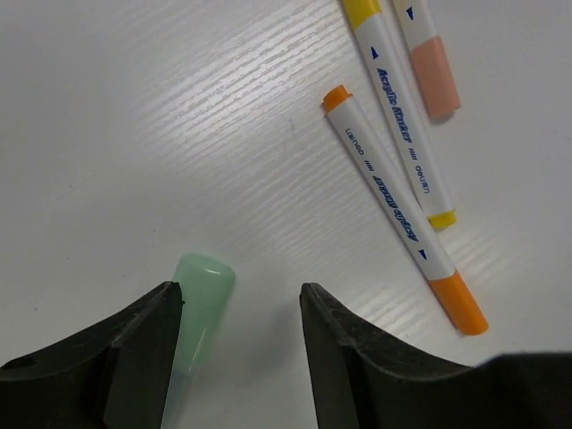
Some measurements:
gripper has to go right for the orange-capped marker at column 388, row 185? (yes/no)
yes
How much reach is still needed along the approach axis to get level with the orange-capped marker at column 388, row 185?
About 0.039 meters.
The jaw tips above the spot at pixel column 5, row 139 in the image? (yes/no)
No.
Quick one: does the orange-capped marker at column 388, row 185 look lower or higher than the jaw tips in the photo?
Higher.
